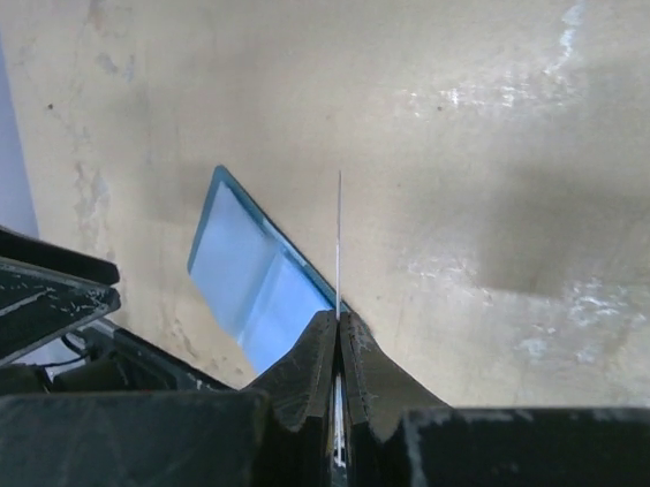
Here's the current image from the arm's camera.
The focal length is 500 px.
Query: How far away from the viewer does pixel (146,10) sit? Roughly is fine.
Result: 14 inches.
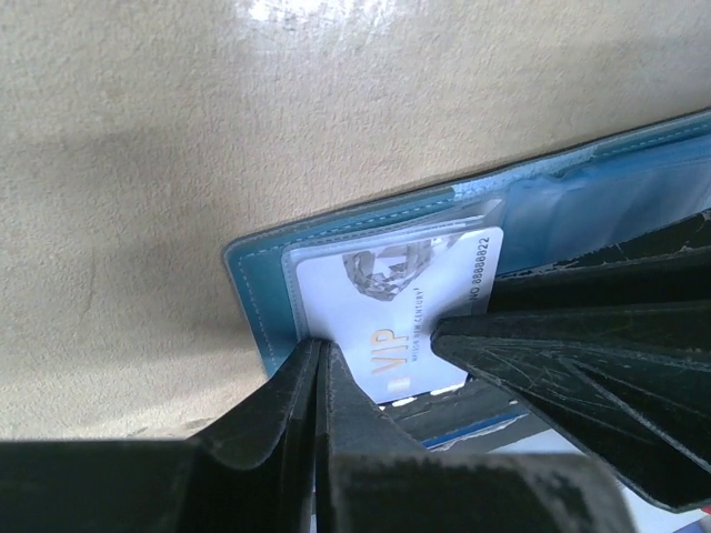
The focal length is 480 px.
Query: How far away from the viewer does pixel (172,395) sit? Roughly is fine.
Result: 6 inches.
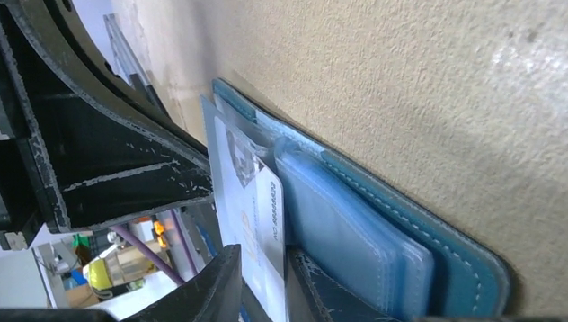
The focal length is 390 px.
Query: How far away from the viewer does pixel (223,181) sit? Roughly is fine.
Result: 7 inches.
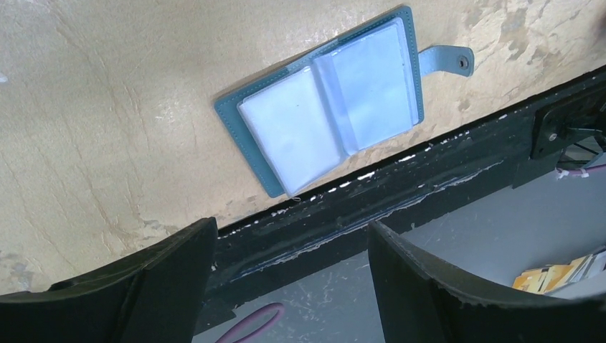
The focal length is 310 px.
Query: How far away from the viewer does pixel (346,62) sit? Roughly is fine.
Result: 9 inches.
